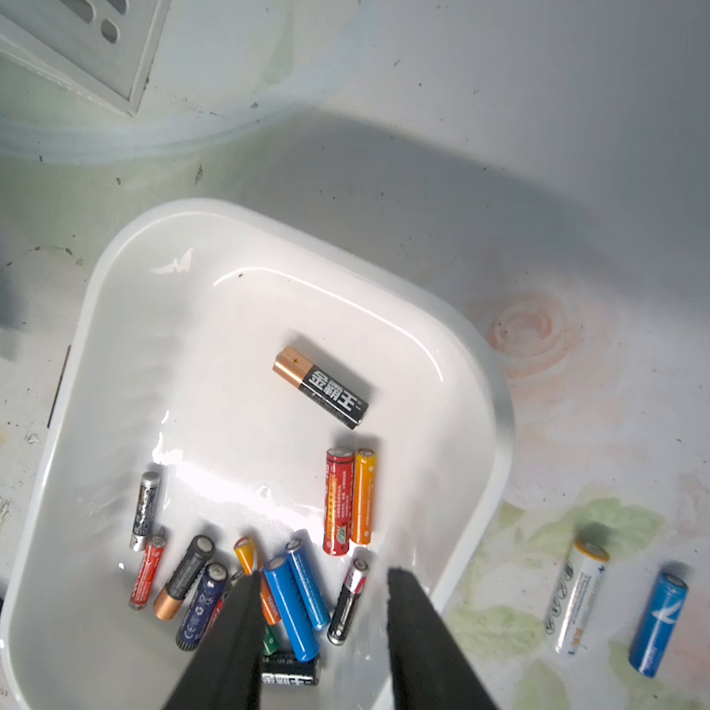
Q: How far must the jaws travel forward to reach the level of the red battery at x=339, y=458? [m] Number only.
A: 0.098
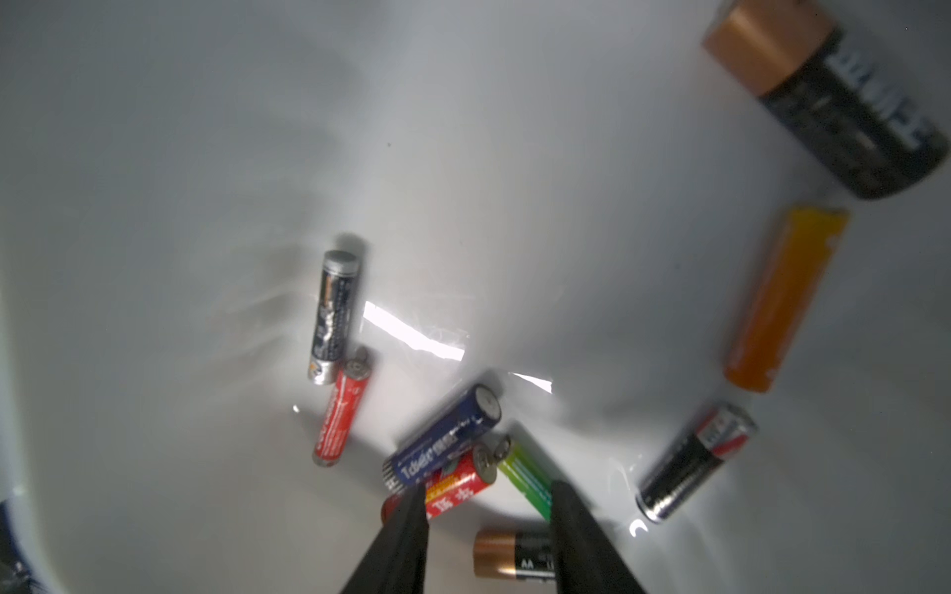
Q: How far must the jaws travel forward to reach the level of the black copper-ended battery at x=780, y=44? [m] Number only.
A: 0.014
